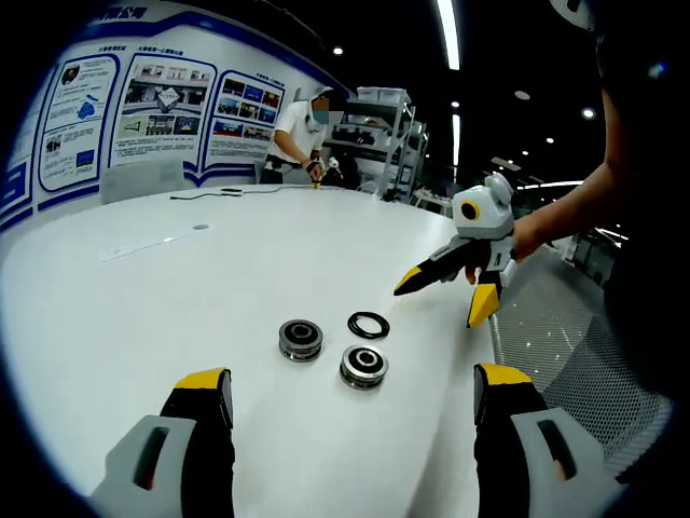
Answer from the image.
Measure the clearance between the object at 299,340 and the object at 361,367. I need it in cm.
approx. 2.3 centimeters

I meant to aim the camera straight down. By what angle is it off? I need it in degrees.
approx. 68°

